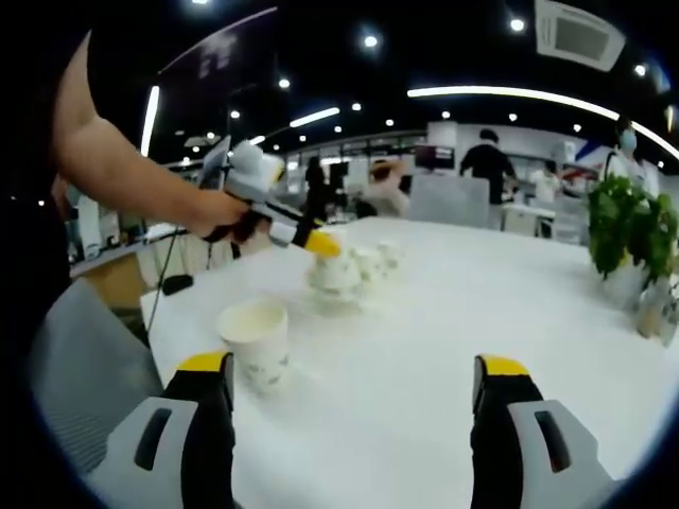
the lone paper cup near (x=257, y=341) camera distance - 0.17 m
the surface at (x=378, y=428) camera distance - 0.16 m
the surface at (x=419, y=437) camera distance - 0.15 m
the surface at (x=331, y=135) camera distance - 5.17 m
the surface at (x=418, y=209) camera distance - 1.18 m
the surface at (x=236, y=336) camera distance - 0.18 m
